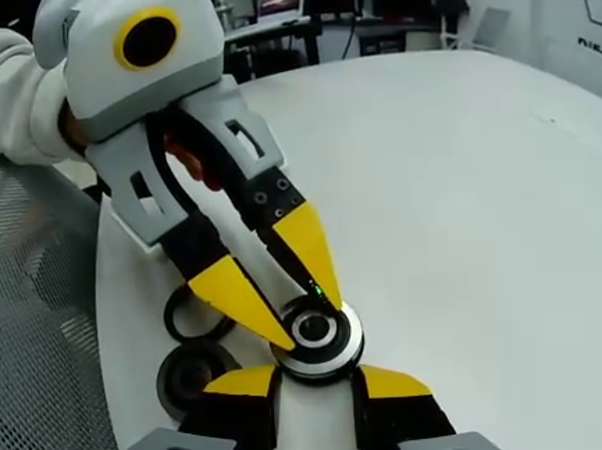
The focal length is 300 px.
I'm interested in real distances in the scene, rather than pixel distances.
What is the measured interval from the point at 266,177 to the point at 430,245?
11.2 cm

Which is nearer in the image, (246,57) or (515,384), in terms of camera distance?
(515,384)

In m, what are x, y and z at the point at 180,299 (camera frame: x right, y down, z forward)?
(-0.074, 0.045, 0.166)

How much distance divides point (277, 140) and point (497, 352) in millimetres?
280

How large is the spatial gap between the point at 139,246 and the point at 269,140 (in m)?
0.15

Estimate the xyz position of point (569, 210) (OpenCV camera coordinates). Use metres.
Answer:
(0.228, -0.011, 0.173)

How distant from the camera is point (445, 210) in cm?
19.6

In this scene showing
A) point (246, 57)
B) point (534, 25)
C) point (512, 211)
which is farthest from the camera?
point (246, 57)

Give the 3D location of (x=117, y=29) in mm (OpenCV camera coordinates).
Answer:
(-66, -68, 72)

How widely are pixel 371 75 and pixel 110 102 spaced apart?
0.51 meters

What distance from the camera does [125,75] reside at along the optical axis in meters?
0.09

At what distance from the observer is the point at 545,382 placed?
9.2 centimetres

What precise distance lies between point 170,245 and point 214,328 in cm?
6.0

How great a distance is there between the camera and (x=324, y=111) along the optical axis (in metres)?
0.36

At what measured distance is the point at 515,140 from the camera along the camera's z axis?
265 mm

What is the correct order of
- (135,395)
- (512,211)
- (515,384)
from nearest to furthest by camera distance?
(515,384) → (135,395) → (512,211)

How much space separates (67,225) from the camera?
0.22m

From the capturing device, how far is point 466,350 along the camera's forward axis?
119 mm

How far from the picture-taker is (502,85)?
0.45 metres

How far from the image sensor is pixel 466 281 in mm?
149

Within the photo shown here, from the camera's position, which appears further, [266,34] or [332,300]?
[266,34]

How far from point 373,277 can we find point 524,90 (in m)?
0.57

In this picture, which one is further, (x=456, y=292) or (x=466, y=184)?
(x=466, y=184)
